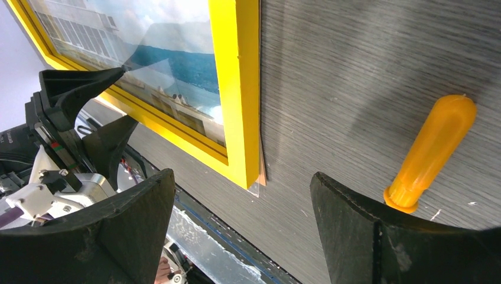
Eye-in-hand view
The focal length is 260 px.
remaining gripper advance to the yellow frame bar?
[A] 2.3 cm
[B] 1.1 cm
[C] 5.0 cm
C

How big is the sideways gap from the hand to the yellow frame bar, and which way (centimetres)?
0.8 cm to the left

